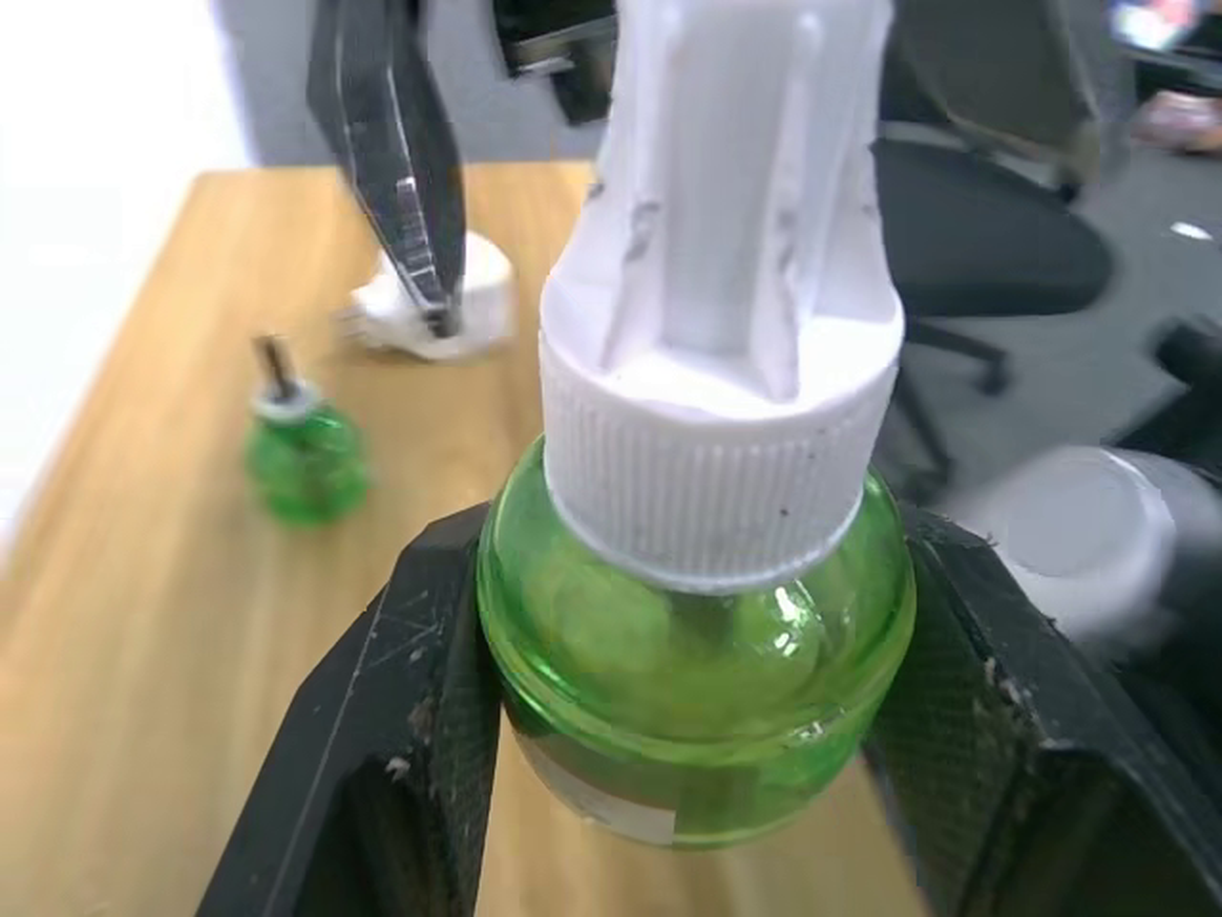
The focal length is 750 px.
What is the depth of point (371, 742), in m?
0.06
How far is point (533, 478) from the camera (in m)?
0.07
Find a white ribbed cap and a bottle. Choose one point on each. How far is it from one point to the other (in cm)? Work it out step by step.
White ribbed cap: at (722, 333), depth ≈ 5.4 cm
Bottle: at (694, 574), depth ≈ 5.7 cm
Gap in the image plane ≈ 1.8 cm
Depth gap = 5.7 - 5.4 = 0.3 cm
Straight-line distance = √(gap in the image plane² + depth gap²) = √(1.8² + 0.3²) = 1.8 cm
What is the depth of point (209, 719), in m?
0.22
